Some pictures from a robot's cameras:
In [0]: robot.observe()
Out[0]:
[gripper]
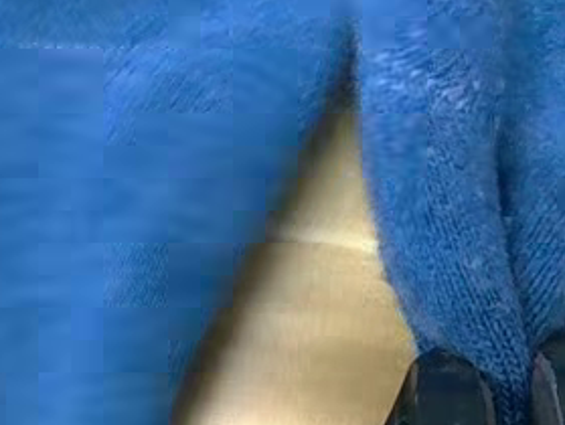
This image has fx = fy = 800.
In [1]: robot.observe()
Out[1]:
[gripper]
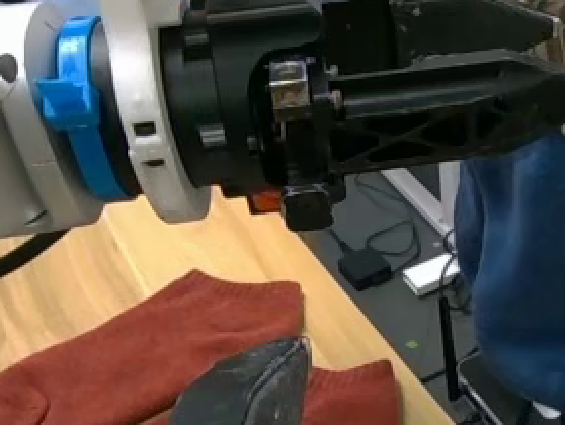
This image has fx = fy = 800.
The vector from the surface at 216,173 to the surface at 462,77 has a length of 7.0cm.
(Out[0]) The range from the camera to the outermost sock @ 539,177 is 9.2cm.
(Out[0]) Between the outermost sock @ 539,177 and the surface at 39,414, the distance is 6.6cm.
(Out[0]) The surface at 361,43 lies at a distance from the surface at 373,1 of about 0.6cm.
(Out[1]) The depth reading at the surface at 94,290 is 53.4cm.
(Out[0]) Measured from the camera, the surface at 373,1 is 10.2cm away.
